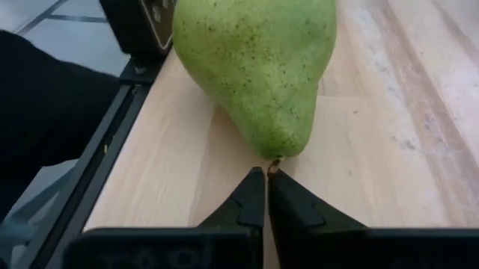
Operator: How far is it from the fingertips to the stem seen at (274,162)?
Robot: 0.3 in
